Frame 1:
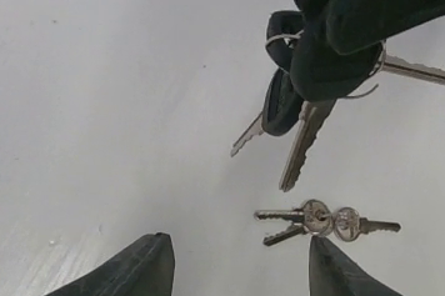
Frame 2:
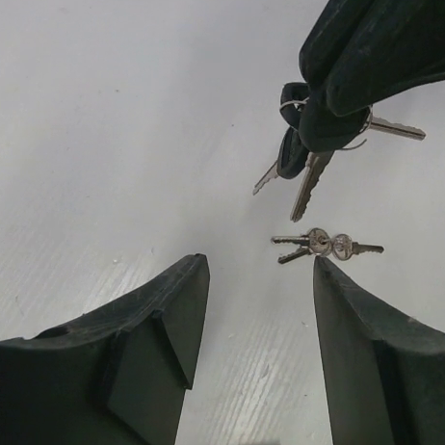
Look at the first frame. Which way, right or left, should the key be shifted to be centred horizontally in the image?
left

